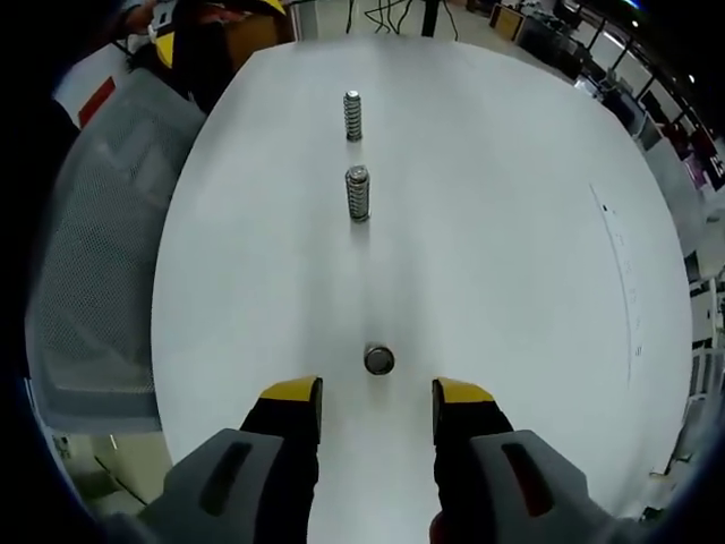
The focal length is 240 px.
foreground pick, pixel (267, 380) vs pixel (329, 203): pixel (267, 380)
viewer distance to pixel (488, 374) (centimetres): 16.4
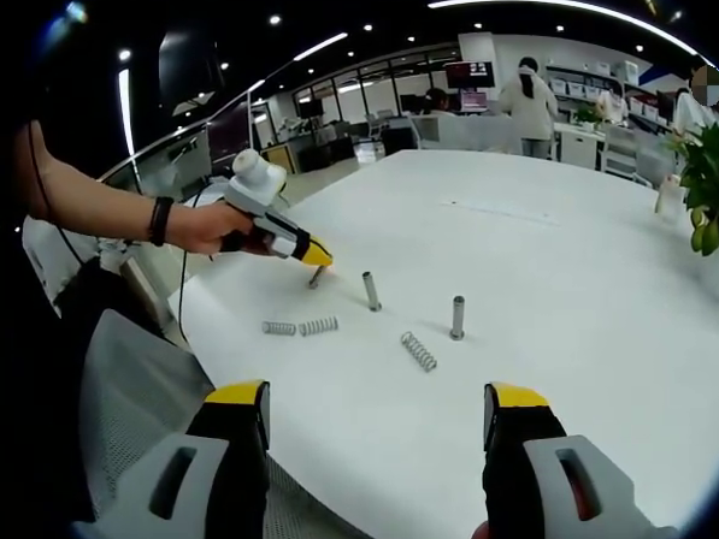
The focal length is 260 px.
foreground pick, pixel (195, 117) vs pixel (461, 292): pixel (461, 292)
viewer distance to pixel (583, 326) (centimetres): 21.7
